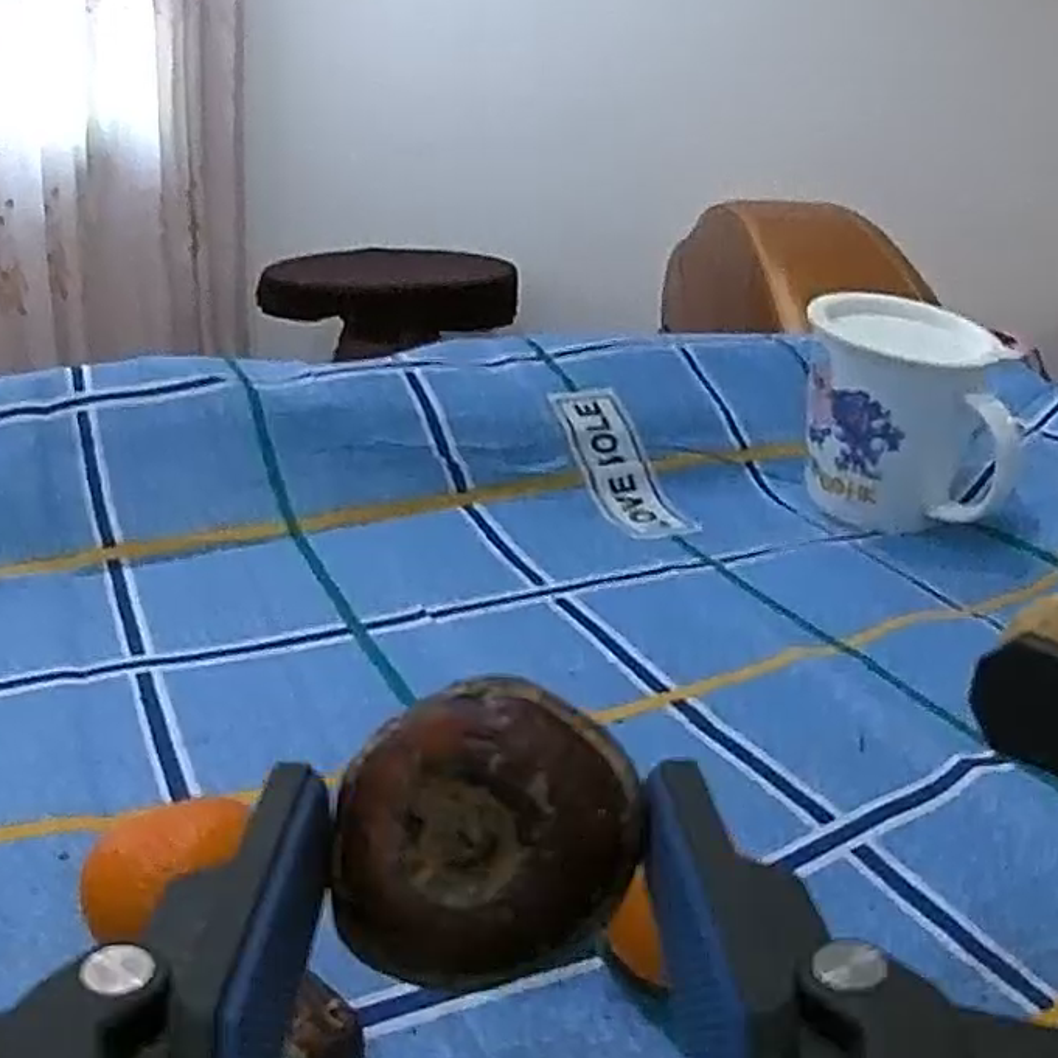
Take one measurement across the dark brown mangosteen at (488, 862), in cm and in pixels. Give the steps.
Actual span ≈ 3.8 cm
Edges: (488, 676), (488, 984)
Apparent span = 984 − 676 = 308 px
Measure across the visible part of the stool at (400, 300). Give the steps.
Actual span ≈ 56.6 cm
Edges: (265, 315), (518, 287)
Apparent span = √((518 − 265)² + (315 − 287)²) = 255 px
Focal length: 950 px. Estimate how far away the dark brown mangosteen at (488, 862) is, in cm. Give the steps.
Distance from the camera = focal length × actual span / apparent span = 950 × 3.8 / 308 = 11.7 cm
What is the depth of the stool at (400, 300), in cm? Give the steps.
Distance from the camera = focal length × actual span / apparent span = 950 × 56.6 / 255 = 210.9 cm
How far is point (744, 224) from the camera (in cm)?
142.0
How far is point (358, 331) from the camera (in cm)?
209.1
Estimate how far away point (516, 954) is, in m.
0.106
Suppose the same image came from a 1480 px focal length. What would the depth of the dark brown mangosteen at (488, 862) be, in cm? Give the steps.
Distance from the camera = focal length × actual span / apparent span = 1480 × 3.8 / 308 = 18.3 cm
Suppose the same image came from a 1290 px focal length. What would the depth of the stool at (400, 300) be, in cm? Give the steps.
Distance from the camera = focal length × actual span / apparent span = 1290 × 56.6 / 255 = 286.3 cm
